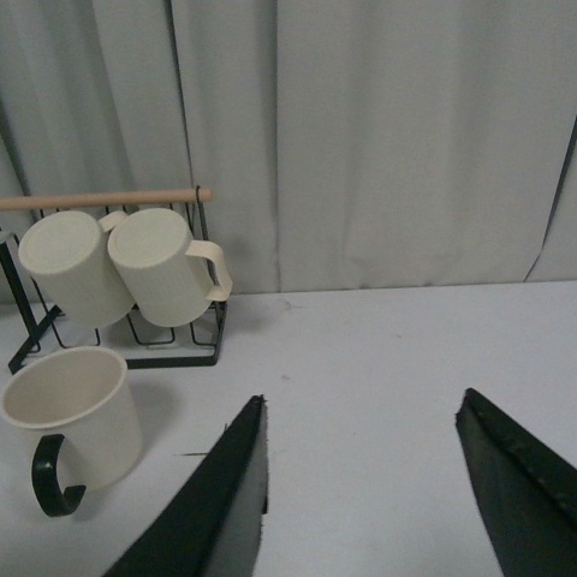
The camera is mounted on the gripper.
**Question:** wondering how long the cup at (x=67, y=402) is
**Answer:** 0.117 m.

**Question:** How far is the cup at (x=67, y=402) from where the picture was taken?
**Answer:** 0.417 m.

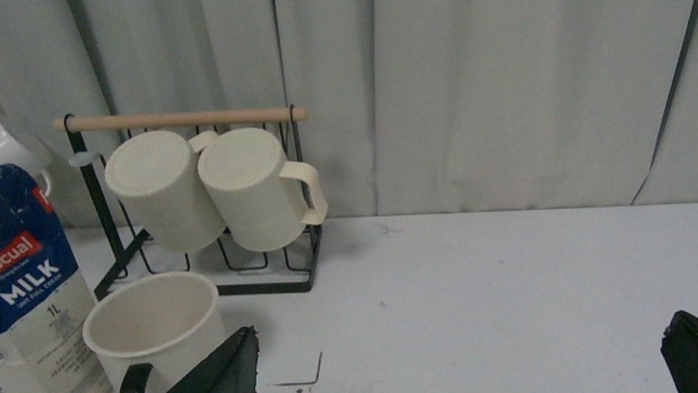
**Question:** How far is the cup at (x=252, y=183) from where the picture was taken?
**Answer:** 0.422 m.

